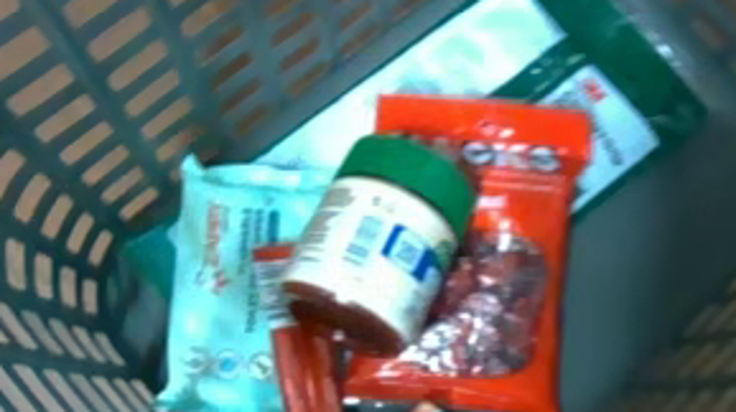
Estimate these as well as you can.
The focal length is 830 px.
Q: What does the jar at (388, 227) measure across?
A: I'd estimate 62 mm.
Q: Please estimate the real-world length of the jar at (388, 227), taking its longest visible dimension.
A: 92 mm.
